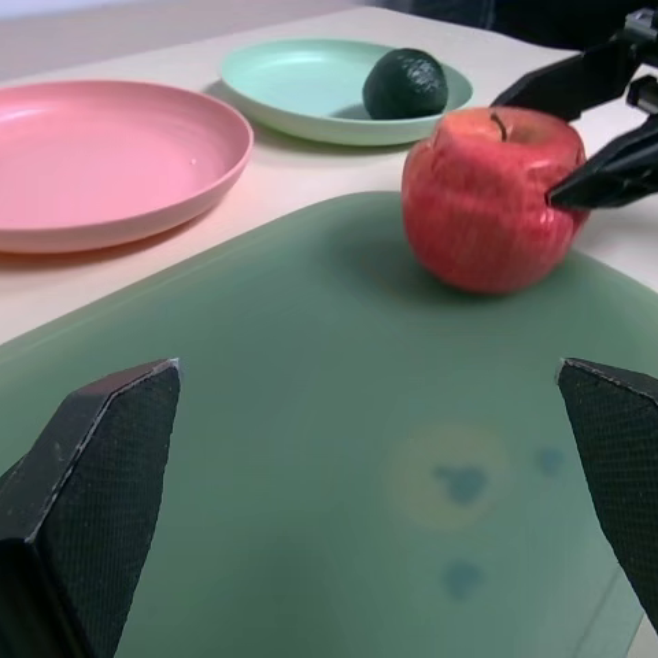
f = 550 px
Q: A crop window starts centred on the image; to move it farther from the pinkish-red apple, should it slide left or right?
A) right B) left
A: B
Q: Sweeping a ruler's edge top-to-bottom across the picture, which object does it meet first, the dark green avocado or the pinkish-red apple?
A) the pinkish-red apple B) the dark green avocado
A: B
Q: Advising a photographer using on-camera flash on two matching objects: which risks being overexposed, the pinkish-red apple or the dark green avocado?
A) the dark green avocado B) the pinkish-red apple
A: B
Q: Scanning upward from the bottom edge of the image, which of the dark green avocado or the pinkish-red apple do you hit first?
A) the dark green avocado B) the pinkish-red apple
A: B
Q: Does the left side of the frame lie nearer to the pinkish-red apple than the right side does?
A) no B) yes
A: A
